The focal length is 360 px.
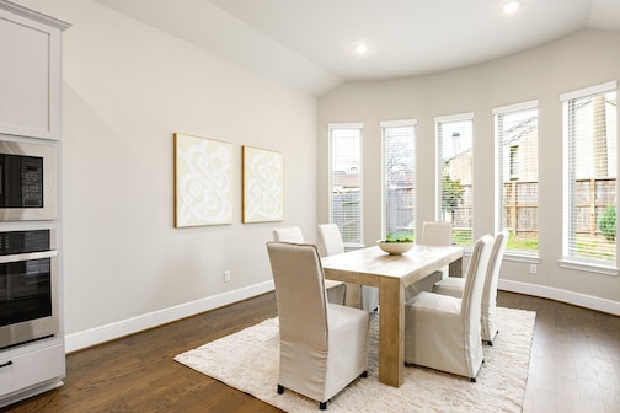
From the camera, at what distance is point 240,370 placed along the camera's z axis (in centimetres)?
261

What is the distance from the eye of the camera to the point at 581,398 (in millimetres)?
2066

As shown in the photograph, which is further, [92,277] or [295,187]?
[295,187]

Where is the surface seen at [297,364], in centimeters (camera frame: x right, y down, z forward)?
(-7, 96, 220)

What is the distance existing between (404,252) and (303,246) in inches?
55.6

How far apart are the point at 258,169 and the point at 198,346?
2305mm

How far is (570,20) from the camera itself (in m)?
3.56

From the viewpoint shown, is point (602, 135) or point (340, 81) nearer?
point (602, 135)

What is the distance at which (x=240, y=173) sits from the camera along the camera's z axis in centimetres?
450

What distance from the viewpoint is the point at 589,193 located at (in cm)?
382

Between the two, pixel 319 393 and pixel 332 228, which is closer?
pixel 319 393

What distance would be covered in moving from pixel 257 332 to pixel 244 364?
635 mm

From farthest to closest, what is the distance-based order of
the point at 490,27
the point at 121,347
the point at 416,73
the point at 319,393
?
the point at 416,73, the point at 490,27, the point at 121,347, the point at 319,393

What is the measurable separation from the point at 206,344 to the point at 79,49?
8.60ft

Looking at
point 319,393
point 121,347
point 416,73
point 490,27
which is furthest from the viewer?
point 416,73

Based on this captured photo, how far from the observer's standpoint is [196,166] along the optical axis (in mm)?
3986

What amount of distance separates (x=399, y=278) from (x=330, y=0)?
2678 mm

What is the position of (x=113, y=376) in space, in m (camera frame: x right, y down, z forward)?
(-1.34, 1.18, 2.63)

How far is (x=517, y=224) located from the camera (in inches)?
175

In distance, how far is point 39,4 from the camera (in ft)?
9.55

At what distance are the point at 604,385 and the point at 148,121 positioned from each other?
421 cm

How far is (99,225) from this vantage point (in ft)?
10.7

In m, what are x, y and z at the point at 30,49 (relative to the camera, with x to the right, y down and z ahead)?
(-1.65, -0.93, 2.32)
